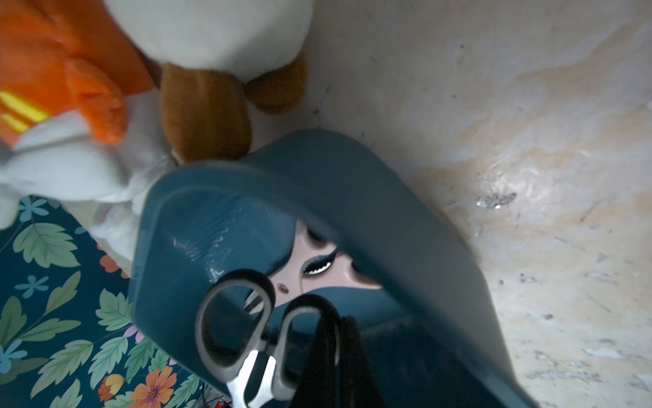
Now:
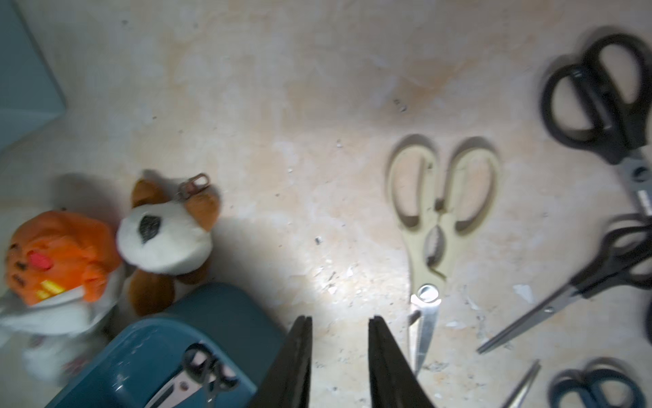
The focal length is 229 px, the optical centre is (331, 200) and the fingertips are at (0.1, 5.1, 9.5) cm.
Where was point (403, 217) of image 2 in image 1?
out of view
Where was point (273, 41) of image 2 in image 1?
out of view
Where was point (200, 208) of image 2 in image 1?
out of view
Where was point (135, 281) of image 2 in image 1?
[170, 96]
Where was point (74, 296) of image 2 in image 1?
[74, 131]
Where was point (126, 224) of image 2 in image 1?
out of view
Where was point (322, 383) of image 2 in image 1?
[523, 304]
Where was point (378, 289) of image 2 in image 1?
out of view
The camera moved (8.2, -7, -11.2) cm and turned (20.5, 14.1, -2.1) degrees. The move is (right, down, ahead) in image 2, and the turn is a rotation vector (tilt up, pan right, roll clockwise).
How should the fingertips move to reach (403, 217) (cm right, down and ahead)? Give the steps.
Same point in image 1: out of view, so can't triangulate
Depth ≈ 18.8 cm
Right of the camera = (x - centre x) × depth / focal length = (403 - 331) × 18.8 / 229 = 5.9 cm
Down from the camera = (y - centre y) × depth / focal length = (217 - 200) × 18.8 / 229 = 1.4 cm
From the fingertips = (right, down, depth) - fingertips = (5.9, 1.4, 18.8) - (0.1, 5.1, 9.5) = (5.8, -3.7, 9.3) cm
Is that point where the fingertips would close? no
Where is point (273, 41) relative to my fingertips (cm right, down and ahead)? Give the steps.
Same point in image 1: out of view, so can't triangulate
Depth ≈ 17.3 cm
Right of the camera ≈ -4.4 cm
Down from the camera ≈ -11.2 cm
From the fingertips = (right, down, depth) - fingertips = (-4.4, -11.2, 17.3) - (0.1, 5.1, 9.5) = (-4.5, -16.3, 7.8) cm
Is that point where the fingertips would close? no
